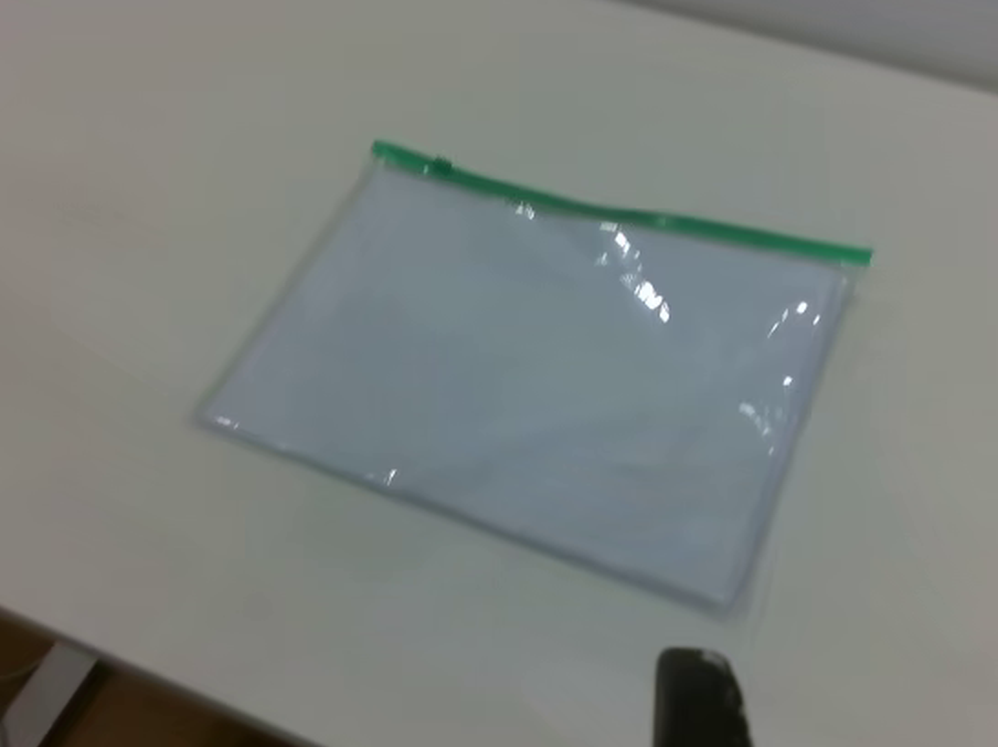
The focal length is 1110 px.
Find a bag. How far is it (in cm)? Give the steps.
Pixel: (538, 395)
Edges: (309, 255), (800, 434)
Apparent size = √((800 - 309)² + (434 - 255)²) = 523 px
True size ≈ 31.0 cm
Distance from the camera = focal length × true size / apparent size = 1110 × 31.0 / 523 = 65.8 cm
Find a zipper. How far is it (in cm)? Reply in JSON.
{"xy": [613, 214], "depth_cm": 69.2}
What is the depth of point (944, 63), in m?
0.79
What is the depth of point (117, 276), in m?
0.68
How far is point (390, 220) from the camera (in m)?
0.70
